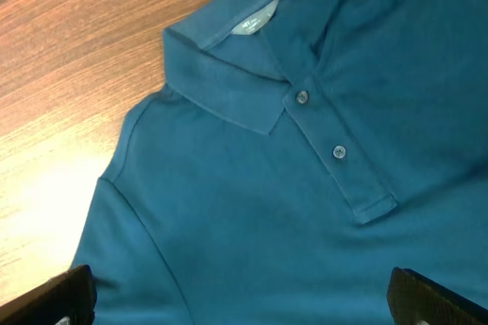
the collar located at column 223, row 90 forward separation from the fingertips along the gripper's axis: 23.3 cm
offset from gripper axis to the collar located at column 223, row 90: Left: 2.6 cm; up: 1.7 cm
